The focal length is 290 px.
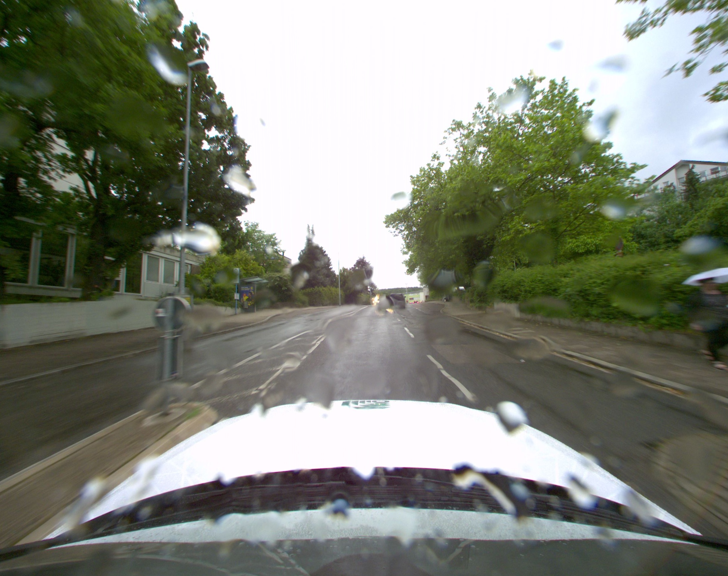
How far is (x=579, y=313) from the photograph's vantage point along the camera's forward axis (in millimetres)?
9966

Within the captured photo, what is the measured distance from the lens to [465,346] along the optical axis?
26.8 feet

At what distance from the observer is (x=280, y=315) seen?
883 inches

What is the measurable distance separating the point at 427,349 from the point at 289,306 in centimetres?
2868

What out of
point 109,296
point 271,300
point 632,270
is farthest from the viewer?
point 271,300

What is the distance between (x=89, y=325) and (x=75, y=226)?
5.77 meters

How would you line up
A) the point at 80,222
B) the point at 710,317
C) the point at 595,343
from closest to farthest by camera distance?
1. the point at 710,317
2. the point at 595,343
3. the point at 80,222

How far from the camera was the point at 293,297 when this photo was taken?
115 feet

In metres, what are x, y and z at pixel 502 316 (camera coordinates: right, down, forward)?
(7.30, 1.47, 15.48)

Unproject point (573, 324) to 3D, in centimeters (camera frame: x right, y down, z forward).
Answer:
(718, 124, 1007)

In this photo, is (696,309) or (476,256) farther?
(476,256)

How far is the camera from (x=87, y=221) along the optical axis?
12859mm

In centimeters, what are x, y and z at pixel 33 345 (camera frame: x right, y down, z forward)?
(-1001, 172, 873)

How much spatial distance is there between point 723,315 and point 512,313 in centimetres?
957

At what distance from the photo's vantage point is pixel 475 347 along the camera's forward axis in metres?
8.01

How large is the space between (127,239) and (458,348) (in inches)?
554

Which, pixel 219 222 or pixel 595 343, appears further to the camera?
pixel 219 222

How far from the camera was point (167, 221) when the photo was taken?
1333cm

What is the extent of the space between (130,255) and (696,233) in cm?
4372

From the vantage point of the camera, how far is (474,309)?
67.6ft

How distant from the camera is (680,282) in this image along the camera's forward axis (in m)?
5.56

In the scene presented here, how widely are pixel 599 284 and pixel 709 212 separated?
29190 mm

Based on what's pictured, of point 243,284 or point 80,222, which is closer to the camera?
point 80,222
